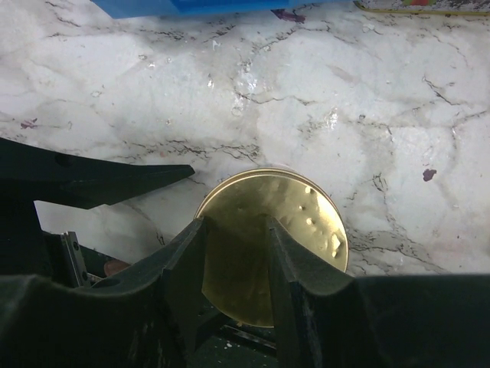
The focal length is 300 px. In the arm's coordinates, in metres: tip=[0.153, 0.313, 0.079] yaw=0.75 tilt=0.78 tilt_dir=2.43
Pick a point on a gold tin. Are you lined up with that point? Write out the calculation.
Gold tin: at (235, 208)
Going straight down, the gripper lands at: (236, 224)
Gap right in the picture ≈ 0.000 m
Gap up in the picture ≈ 0.008 m
Picture right, in the arm's axes = (cos(yaw), sin(yaw)) = (cos(0.75), sin(0.75)) = (0.732, 0.682)
Picture up, in the arm's axes = (-sin(yaw), cos(yaw)) = (-0.682, 0.732)
Move = gap right * picture right + gap up * picture up = 0.000 * (0.732, 0.682) + 0.008 * (-0.682, 0.732) = (-0.005, 0.006) m
Target = tip + move = (0.153, 0.313) + (-0.005, 0.006) = (0.148, 0.319) m
Length of the move = sqrt((-0.005)^2 + 0.006^2) = 0.008 m
Lined up (within 0.02 m)? 0.008 < 0.02, so yes
